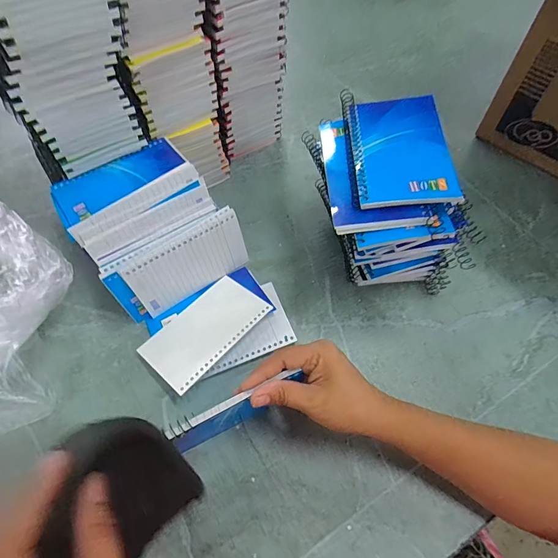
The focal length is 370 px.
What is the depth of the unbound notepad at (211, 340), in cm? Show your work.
Endpoints: (157, 374), (247, 289)
Actual size ≈ 13.1 cm
Size in pixels = √((247 − 157)² + (374 − 289)²) = 124 px
Depth = focal length × actual size ÷ size in pixels = 370 × 13.1 ÷ 124 = 39.1 cm
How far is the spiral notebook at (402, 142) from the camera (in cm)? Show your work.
Endpoints: (341, 92), (463, 200)
Actual size ≈ 14.7 cm
Size in pixels = √((463 − 341)² + (200 − 92)²) = 163 px
Depth = focal length × actual size ÷ size in pixels = 370 × 14.7 ÷ 163 = 33.4 cm
